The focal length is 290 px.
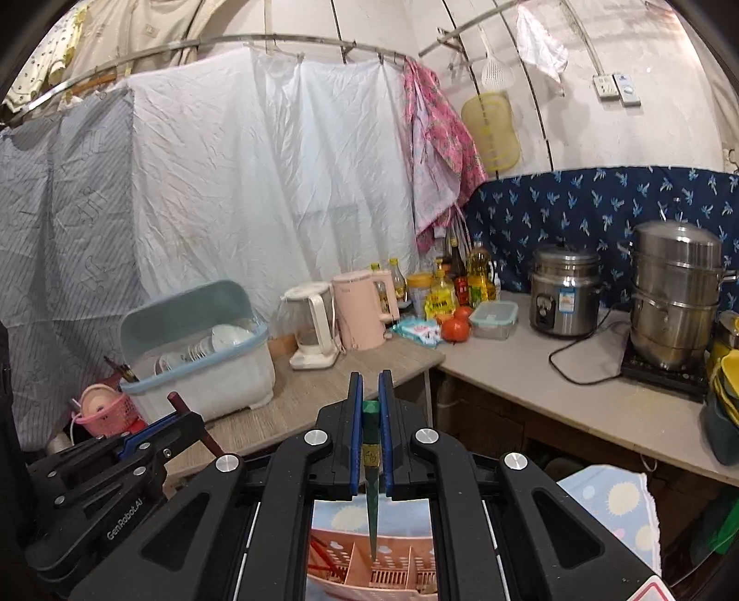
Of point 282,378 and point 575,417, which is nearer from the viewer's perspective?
point 575,417

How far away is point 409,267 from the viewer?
116.2 cm

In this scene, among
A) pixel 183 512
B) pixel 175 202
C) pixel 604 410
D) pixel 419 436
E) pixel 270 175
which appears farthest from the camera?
pixel 270 175

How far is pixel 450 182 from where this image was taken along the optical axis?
3.643 ft

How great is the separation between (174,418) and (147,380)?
1.672ft

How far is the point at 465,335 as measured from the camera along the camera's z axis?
87.4 cm

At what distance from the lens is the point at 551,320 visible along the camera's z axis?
2.415 ft

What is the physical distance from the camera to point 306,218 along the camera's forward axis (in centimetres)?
91.9

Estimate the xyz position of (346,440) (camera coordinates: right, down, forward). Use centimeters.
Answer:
(-0.8, 3.9, 8.0)

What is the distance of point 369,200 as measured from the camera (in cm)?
103.2

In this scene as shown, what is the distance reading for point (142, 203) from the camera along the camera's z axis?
23.35 inches

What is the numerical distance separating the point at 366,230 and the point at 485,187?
0.570m

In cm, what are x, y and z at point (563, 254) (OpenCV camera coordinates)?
(55.1, -16.2, 67.8)

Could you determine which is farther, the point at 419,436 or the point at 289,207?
the point at 289,207

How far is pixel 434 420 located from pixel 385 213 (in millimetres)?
807

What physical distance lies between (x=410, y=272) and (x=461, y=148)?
23.09 inches

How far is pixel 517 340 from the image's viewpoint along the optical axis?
31.84 inches
